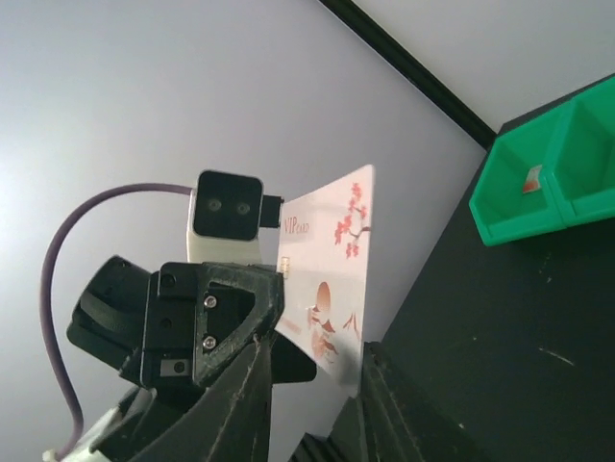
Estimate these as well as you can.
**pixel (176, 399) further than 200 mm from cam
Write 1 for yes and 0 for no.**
1

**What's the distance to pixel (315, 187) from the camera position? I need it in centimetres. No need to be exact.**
It's about 74 cm away.

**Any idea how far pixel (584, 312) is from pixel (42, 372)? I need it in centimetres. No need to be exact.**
My estimate is 74 cm.

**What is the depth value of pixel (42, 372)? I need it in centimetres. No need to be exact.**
Its depth is about 59 cm.

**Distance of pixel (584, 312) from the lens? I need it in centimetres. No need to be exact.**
The depth is 38 cm.

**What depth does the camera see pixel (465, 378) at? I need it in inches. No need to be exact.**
18 in, roughly.

